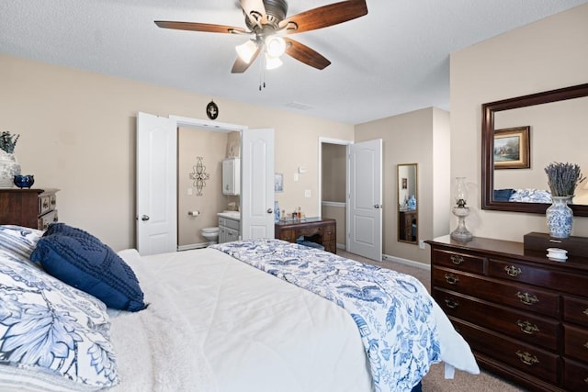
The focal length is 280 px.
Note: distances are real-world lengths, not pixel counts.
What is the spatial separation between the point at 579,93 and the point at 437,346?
78.1 inches

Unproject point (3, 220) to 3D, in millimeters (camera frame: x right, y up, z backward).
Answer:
(-1906, -163, -1841)

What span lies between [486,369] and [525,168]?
152 cm

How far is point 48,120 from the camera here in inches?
111

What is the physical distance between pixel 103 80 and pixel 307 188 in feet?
10.4

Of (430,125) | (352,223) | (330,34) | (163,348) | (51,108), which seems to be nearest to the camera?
(163,348)

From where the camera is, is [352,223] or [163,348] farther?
[352,223]

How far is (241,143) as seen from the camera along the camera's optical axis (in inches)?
159

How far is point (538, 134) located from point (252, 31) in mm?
2258

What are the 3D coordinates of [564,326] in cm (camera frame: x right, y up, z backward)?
(160, -77, -166)

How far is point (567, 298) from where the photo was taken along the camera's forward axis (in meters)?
1.65

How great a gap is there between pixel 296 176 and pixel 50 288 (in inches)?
160

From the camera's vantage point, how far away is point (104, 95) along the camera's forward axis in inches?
122

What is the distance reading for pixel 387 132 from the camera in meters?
4.93

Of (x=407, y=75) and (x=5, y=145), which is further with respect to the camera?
(x=407, y=75)

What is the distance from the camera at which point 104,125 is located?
3.11 m

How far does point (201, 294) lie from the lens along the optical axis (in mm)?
1386

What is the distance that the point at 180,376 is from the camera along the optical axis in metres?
0.76

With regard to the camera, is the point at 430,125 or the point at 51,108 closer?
the point at 51,108

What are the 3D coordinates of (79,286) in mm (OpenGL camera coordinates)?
(-791, -335, -1035)

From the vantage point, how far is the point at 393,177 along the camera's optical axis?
4848 millimetres

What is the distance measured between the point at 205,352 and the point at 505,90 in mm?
2794

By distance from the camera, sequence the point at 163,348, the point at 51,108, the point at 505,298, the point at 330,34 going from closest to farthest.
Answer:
the point at 163,348, the point at 505,298, the point at 330,34, the point at 51,108
